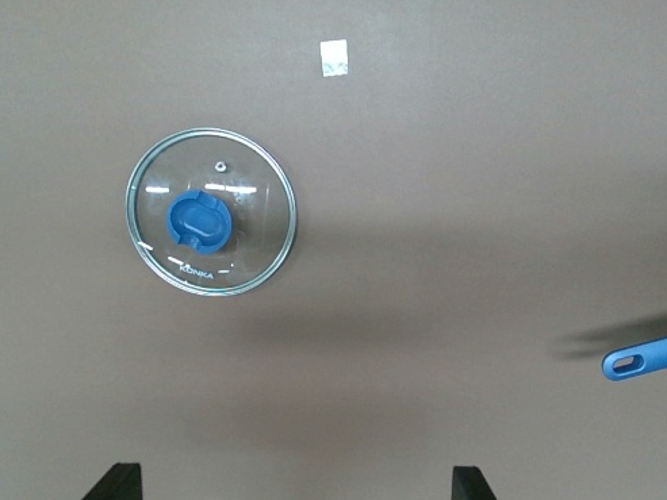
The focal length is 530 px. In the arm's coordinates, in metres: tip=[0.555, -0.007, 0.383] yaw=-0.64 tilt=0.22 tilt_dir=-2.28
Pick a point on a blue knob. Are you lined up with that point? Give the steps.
Blue knob: at (198, 216)
Going straight down, the gripper lands at: (327, 222)
Error right in the picture ~ -0.117 m
Error up in the picture ~ 0.019 m
Picture right, in the arm's axes = (cos(yaw), sin(yaw)) = (cos(-0.64), sin(-0.64)) = (0.802, -0.597)
Picture up, in the arm's axes = (-sin(yaw), cos(yaw)) = (0.597, 0.802)
Move = error right * picture right + error up * picture up = -0.117 * (0.802, -0.597) + 0.019 * (0.597, 0.802) = (-0.082, 0.085) m
Goal = tip + move = (0.555, -0.007) + (-0.082, 0.085) = (0.473, 0.078) m
Length of the move = sqrt((-0.082)**2 + 0.085**2) = 0.118 m
Lined up (within 0.02 m)? 0.118 >= 0.02, so no
